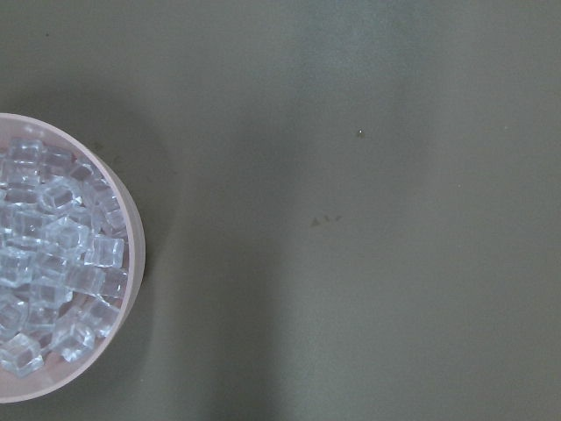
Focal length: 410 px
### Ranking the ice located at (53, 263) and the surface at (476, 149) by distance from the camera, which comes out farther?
The surface at (476, 149)

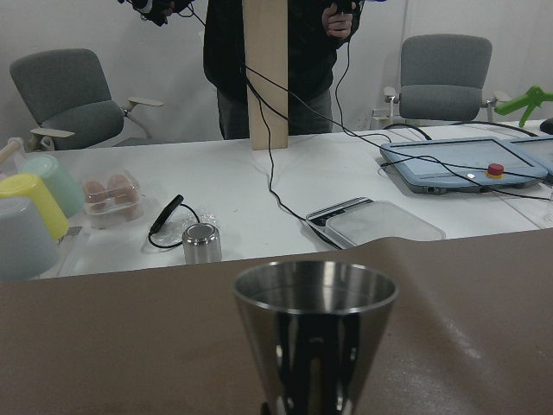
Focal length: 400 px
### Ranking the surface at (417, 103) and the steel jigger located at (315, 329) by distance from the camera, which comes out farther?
The surface at (417, 103)

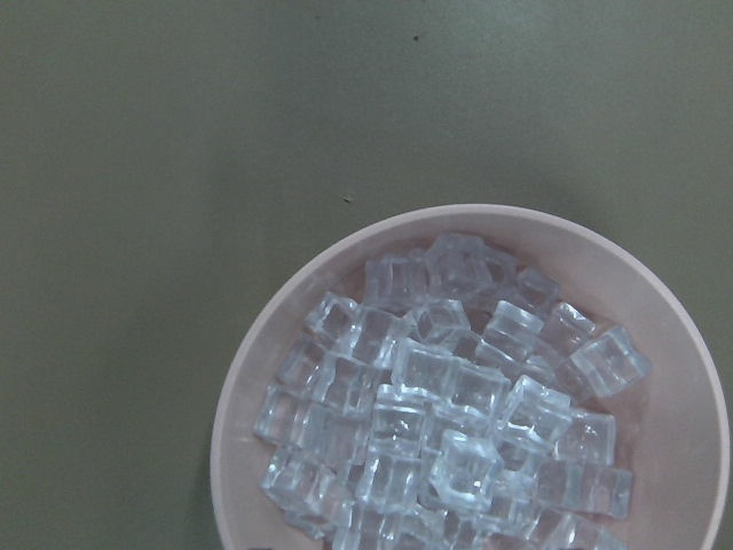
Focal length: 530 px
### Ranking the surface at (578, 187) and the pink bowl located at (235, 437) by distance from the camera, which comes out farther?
The surface at (578, 187)

